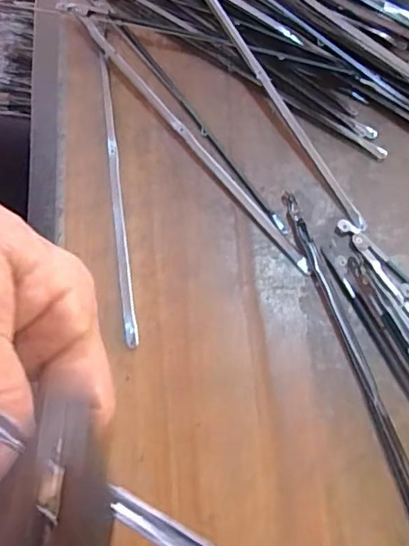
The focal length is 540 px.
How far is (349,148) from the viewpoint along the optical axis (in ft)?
0.841

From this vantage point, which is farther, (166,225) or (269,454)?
(166,225)

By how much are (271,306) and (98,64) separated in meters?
0.152

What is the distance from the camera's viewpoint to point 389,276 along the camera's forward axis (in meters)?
0.237

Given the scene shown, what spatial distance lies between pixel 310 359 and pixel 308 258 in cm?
4.3

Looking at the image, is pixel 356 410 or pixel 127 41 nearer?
pixel 356 410

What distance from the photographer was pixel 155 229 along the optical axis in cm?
26.0

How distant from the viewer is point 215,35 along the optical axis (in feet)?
0.866

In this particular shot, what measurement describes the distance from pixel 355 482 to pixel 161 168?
0.532 ft

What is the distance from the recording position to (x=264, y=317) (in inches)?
9.60

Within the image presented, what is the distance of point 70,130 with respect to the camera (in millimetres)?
269

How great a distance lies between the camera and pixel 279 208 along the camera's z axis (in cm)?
25.3

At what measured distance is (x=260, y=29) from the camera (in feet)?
0.848

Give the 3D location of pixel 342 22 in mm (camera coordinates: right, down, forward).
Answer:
(72, -131, 257)

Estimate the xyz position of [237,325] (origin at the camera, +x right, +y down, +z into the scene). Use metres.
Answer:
(0.015, 0.022, 0.245)

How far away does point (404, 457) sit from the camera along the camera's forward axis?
0.747 ft

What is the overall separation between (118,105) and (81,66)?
0.095 feet

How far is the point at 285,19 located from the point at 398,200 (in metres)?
0.110

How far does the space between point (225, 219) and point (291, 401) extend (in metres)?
0.085

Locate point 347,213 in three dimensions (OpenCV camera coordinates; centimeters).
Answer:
(6.8, -2.9, 24.7)

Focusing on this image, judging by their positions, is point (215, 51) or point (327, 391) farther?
point (215, 51)
